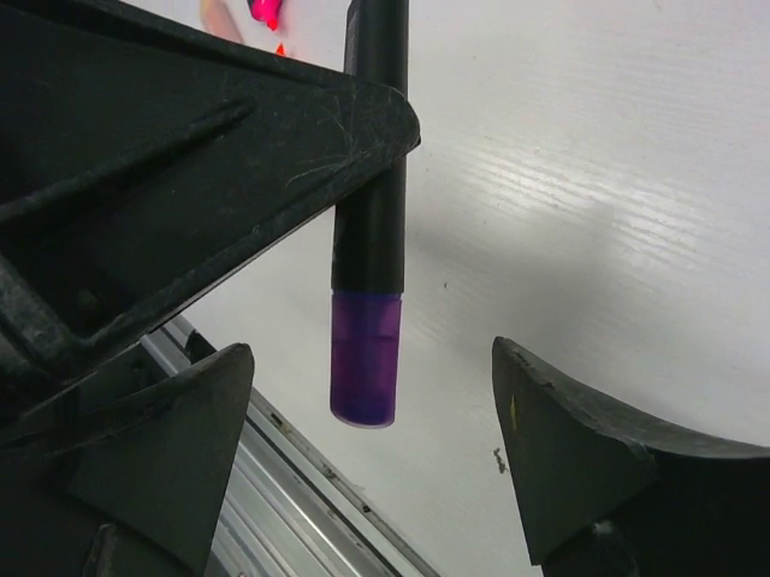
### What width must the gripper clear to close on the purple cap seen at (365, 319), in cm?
1.6 centimetres

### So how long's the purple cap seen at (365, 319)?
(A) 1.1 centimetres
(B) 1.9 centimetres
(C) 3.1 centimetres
(C) 3.1 centimetres

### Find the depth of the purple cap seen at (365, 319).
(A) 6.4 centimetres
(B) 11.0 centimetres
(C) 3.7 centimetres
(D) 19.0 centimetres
(B) 11.0 centimetres

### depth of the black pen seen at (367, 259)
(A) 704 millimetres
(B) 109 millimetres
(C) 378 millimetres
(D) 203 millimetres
(B) 109 millimetres

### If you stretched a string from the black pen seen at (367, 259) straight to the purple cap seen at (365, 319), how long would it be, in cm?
1.4 centimetres

